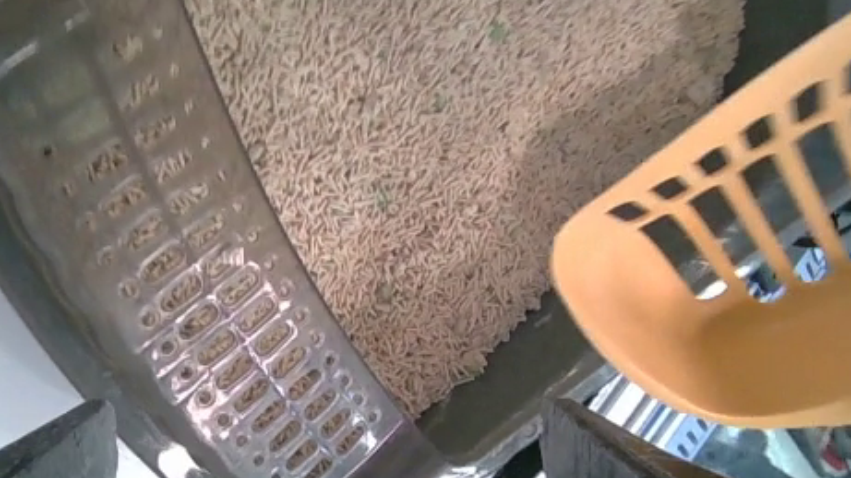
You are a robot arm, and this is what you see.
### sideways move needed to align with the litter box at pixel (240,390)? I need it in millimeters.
Best guess: 27 millimeters left.

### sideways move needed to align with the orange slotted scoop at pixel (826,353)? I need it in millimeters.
Best guess: 121 millimeters right.

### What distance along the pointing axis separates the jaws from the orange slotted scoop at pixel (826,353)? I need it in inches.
Roughly 0.9 inches ahead of the tips.

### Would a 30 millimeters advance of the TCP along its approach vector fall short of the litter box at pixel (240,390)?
yes

